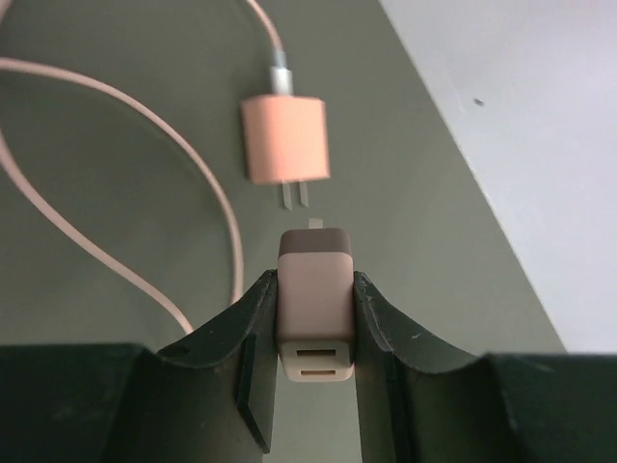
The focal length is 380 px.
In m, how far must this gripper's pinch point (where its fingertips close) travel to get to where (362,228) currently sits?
0.13

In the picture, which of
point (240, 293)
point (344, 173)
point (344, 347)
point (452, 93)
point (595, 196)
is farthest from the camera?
point (595, 196)

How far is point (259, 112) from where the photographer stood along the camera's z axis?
0.603ft

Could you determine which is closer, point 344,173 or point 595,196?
point 344,173

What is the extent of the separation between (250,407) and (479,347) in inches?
16.86

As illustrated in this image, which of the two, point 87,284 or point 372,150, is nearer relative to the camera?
point 87,284

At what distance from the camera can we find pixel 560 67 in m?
0.27

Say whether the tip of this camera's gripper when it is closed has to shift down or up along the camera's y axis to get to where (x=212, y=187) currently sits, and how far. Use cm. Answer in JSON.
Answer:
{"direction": "up", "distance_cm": 4.1}

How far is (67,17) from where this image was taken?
0.14 m

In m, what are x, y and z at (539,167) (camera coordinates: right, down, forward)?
(0.221, -0.063, 0.365)

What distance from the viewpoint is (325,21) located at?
0.24m

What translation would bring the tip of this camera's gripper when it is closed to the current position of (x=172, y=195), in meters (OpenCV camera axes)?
(-0.067, -0.036, 0.025)

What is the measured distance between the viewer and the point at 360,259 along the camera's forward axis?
0.907 feet

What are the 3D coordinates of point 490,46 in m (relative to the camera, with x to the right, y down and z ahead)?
(0.131, -0.137, 0.276)

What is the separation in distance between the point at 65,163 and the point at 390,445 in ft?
0.49

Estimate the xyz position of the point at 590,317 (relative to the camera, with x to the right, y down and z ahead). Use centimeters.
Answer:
(46.8, 14.5, 62.9)

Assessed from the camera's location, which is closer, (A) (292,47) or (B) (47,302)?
(B) (47,302)

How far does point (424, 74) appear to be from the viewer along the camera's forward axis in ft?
1.06

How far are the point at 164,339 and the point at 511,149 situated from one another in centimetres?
34.3

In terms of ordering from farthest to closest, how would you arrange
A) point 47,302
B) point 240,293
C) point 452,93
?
point 452,93 → point 240,293 → point 47,302

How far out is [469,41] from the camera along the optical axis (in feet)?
0.92

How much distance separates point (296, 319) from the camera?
0.388 feet

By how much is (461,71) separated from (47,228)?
304 millimetres

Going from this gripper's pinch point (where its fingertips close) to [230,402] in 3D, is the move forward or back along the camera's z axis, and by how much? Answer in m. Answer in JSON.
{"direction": "back", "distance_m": 0.076}

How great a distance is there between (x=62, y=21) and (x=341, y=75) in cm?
16.1

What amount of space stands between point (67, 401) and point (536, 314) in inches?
28.17

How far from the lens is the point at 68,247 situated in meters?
0.15
